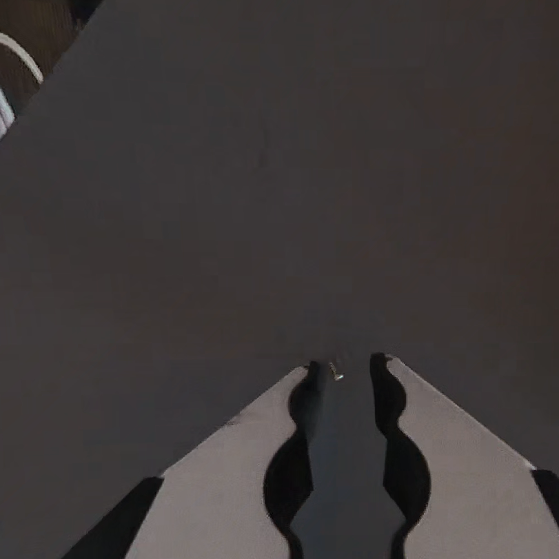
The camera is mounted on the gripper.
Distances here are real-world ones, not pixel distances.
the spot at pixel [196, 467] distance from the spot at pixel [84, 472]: 7 cm
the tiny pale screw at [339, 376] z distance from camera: 17 cm
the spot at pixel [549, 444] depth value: 17 cm
